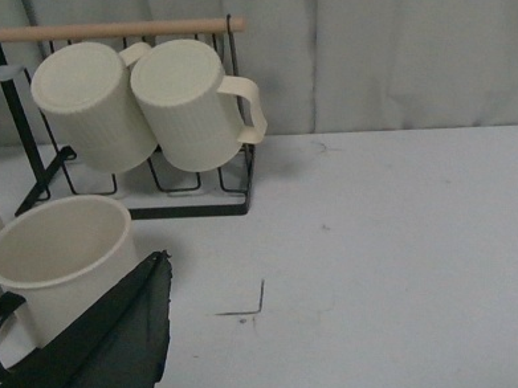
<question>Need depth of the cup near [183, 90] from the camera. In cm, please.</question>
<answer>42.1 cm</answer>
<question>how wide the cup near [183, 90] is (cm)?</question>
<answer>8.7 cm</answer>
